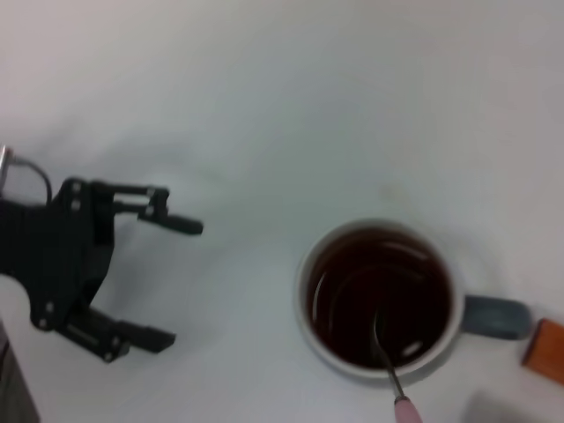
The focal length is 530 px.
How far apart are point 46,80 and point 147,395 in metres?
0.261

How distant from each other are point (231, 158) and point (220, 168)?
0.011 m

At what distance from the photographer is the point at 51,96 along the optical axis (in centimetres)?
42.8

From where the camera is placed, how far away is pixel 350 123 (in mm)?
372

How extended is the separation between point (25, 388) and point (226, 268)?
0.533 ft

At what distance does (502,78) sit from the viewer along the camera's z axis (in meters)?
0.360

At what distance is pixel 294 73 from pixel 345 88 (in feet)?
0.132

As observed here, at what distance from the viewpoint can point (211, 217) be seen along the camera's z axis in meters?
0.374

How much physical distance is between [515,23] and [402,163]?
0.412 feet

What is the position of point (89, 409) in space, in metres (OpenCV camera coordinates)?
(-0.130, 0.129, 0.354)

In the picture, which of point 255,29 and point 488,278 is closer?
point 488,278

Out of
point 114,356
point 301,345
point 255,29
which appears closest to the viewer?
point 114,356

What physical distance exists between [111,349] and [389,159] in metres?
0.209

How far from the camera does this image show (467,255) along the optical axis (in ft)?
1.095

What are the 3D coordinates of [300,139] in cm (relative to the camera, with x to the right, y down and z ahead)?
(0.9, -5.2, 37.7)

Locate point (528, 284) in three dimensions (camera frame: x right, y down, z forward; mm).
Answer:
(144, 43, 322)

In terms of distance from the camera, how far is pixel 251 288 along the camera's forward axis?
354 millimetres

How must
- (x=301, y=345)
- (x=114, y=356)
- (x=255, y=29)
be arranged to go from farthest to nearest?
(x=255, y=29)
(x=301, y=345)
(x=114, y=356)

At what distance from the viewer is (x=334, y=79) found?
0.384 meters

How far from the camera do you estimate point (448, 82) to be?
0.366m

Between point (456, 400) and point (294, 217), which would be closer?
point (456, 400)

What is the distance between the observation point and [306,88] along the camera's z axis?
0.386m

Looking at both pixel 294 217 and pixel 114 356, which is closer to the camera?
pixel 114 356
